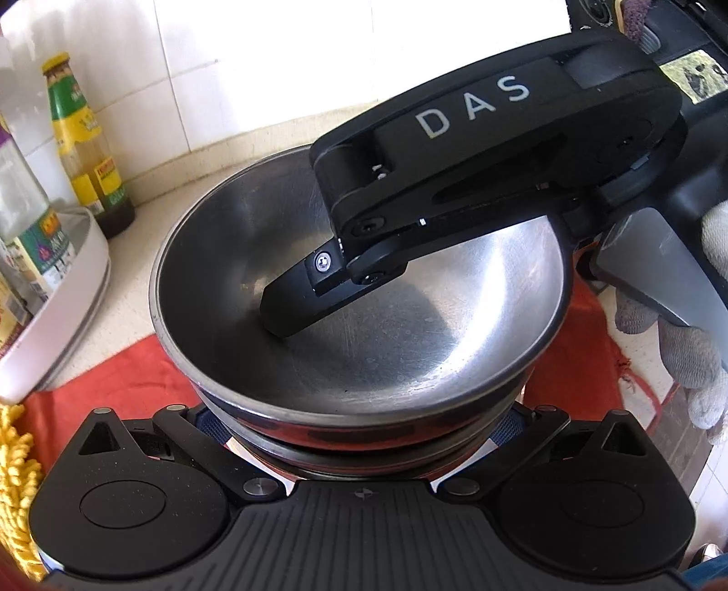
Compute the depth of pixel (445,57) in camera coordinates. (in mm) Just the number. 516
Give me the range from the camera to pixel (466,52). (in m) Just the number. 0.525
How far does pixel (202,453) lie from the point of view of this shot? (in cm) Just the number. 6.9
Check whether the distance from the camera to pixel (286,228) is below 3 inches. no
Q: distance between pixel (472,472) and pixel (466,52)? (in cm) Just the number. 74.1
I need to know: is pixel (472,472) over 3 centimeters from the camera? yes
